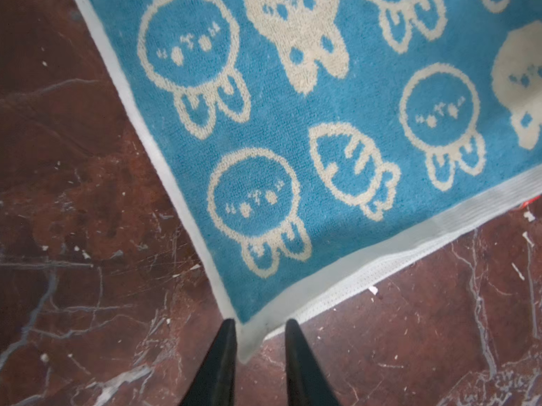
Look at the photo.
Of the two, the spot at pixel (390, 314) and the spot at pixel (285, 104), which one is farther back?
the spot at pixel (390, 314)
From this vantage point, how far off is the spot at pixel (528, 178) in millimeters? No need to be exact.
152 mm
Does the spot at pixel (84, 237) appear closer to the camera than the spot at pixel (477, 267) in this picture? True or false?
true
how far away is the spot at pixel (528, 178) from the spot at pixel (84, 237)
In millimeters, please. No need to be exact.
262 mm
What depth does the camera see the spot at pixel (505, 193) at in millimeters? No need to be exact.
151 mm
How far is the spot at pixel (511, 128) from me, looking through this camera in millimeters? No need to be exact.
148 mm
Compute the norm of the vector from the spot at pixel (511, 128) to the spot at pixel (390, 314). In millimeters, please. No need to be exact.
129 mm
